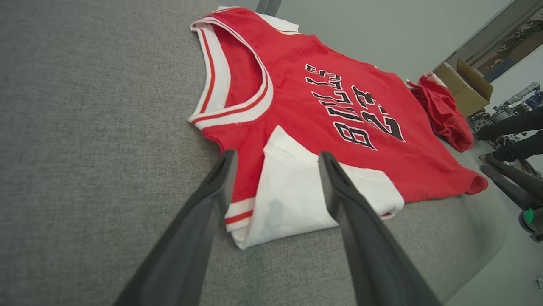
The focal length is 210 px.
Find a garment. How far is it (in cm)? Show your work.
Pixel: (430, 92)
Edge pixels: (421, 76), (464, 150)
Span in the image = sqrt((464 - 421)**2 + (150 - 76)**2) = 86 px
True span ~ 17.3 cm
Depth = focal length * true span / span in the image = 210 * 17.3 / 86 = 42.2 cm
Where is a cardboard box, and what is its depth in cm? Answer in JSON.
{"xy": [470, 88], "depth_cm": 91.9}
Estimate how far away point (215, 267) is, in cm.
11.4
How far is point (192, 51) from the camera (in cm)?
19.4
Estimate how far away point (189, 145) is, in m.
0.141
